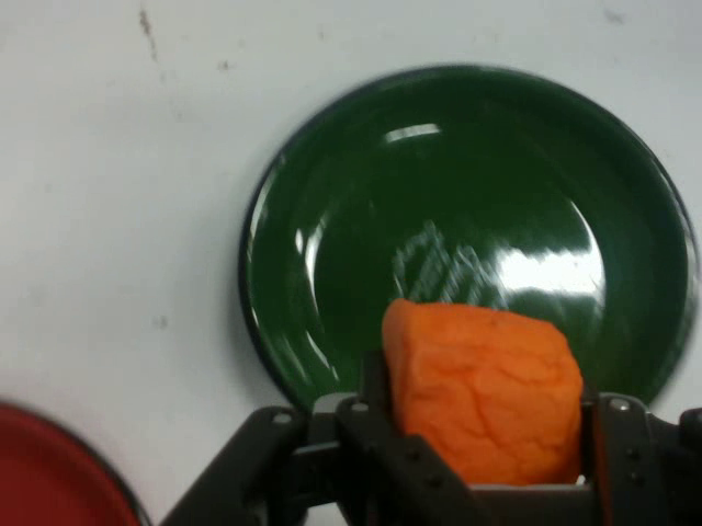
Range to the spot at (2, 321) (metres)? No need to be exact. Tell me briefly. Looks like 0.35 m.
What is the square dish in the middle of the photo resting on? The dish is round, not square, and it rests on a white surface.
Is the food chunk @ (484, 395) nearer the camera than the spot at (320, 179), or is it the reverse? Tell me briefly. It looks like the food chunk @ (484, 395) is nearer.
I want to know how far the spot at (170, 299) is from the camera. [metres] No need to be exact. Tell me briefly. Its depth is about 0.35 m.
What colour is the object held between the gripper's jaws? Orange
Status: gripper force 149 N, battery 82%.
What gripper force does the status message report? 149 N
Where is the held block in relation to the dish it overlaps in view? The block is held in the gripper above the near edge of the dish.
